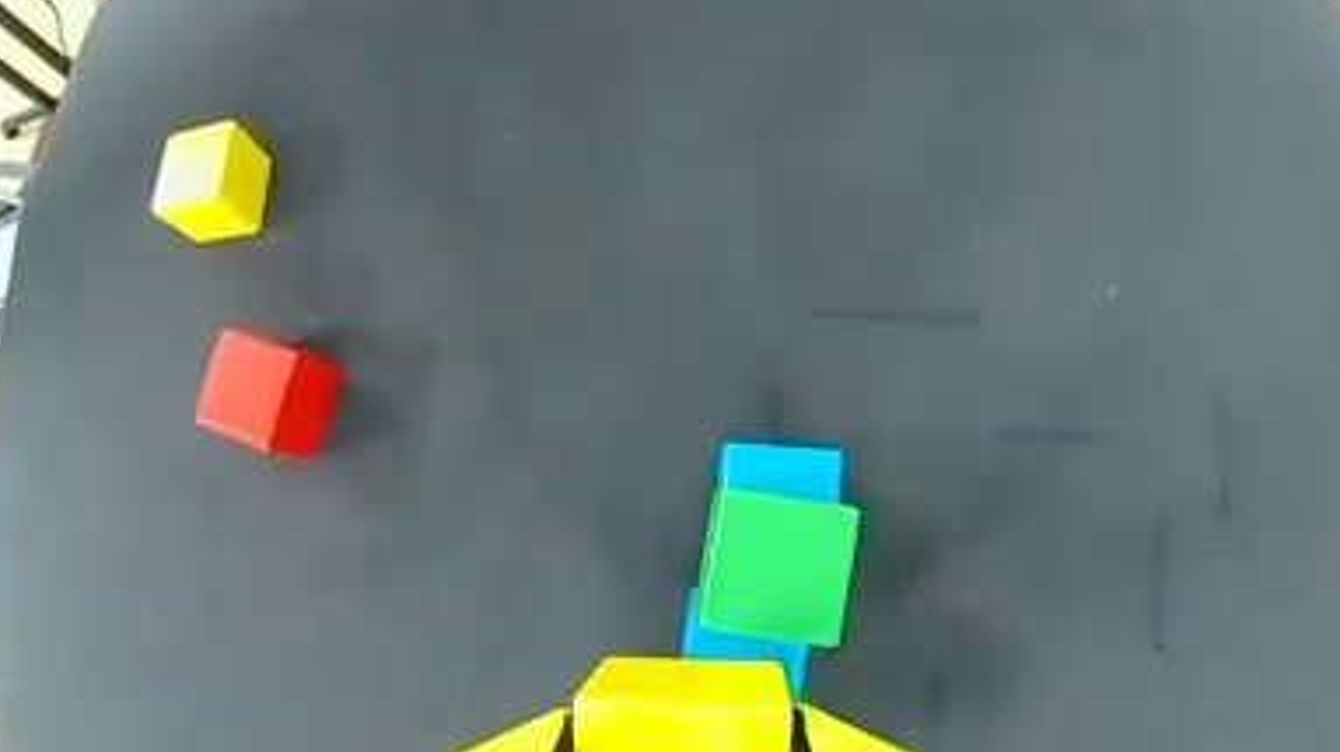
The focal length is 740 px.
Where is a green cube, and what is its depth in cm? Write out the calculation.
Position in the image: (774, 554)
Opposite edges: (706, 557), (848, 579)
Apparent size = √((848 − 706)² + (579 − 557)²) = 144 px
True size ≈ 3.0 cm
Distance = focal length × true size ÷ apparent size = 740 × 3.0 ÷ 144 = 15.4 cm
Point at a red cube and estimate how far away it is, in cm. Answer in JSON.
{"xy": [271, 396], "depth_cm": 17.9}
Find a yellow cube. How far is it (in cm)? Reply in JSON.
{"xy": [215, 169], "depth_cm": 18.4}
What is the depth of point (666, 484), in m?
0.208
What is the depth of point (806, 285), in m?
0.214
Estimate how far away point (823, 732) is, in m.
0.097
